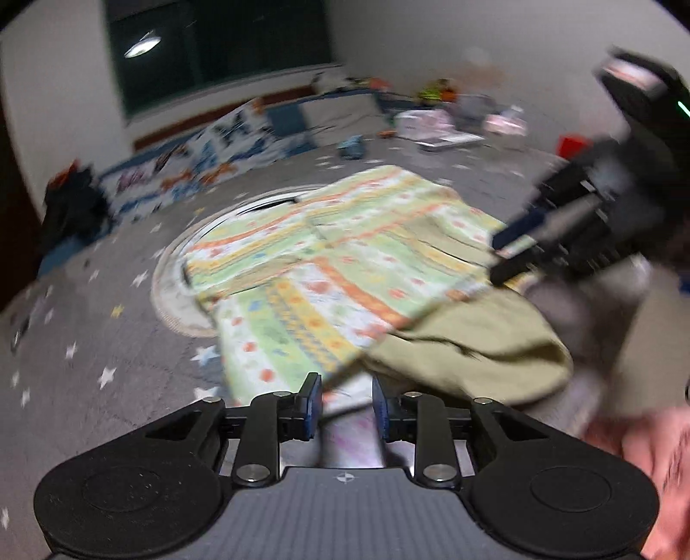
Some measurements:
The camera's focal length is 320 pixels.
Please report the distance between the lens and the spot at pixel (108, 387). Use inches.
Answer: about 8.3 in
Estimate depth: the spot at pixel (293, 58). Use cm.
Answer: about 239.7 cm
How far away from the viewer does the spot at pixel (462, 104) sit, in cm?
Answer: about 160.5 cm
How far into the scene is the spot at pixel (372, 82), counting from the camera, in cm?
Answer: about 220.8 cm
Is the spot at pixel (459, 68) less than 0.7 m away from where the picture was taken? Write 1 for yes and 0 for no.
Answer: 0
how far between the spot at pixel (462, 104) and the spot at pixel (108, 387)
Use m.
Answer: about 2.109 m
